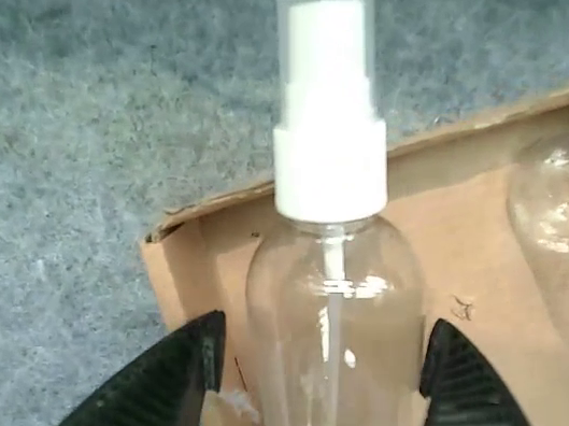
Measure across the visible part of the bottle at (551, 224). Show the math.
Real span ≈ 5.8 cm
Opposite edges: (551, 138), (551, 318)
Span in the image = 318 − 138 = 180 px
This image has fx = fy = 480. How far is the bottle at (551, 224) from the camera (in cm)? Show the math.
Depth = focal length × real span ÷ span in the image = 480 × 5.8 ÷ 180 = 15.5 cm
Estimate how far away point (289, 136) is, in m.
0.093
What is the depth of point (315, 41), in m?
0.085
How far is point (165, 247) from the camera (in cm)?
11.4
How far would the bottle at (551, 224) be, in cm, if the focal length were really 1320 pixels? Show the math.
Depth = focal length × real span ÷ span in the image = 1320 × 5.8 ÷ 180 = 42.5 cm
